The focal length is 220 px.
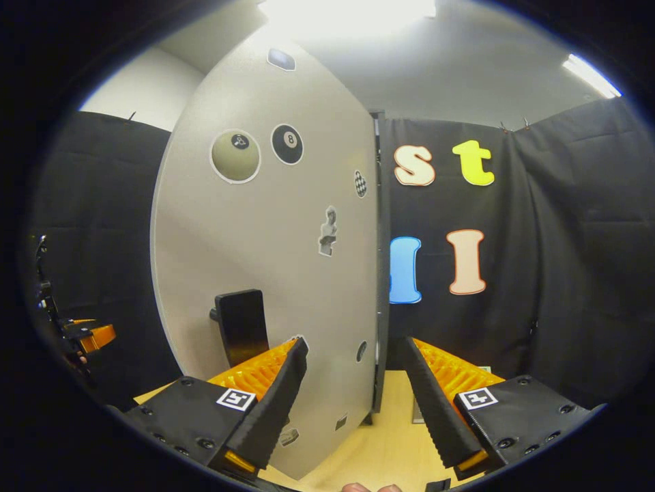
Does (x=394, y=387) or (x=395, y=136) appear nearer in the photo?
(x=394, y=387)

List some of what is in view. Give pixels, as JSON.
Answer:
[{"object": "door", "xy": [271, 259]}]

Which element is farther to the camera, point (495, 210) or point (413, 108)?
point (413, 108)

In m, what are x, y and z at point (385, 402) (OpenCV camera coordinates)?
(0.182, 0.628, 0.568)

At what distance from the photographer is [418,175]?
868 mm

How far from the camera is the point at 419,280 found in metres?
0.826

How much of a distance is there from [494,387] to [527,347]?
108.0 cm

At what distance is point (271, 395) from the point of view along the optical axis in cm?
7.4

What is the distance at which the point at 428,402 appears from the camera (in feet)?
0.231

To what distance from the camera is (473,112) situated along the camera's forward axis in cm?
84.5

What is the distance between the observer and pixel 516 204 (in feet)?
2.382

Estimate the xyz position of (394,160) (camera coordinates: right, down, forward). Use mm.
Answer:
(292, -442, 888)

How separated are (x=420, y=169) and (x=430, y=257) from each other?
448 millimetres

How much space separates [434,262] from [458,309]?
25.9 centimetres

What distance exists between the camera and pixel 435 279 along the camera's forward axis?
2.666ft

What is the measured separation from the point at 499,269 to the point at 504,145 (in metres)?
0.779

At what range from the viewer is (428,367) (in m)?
0.090
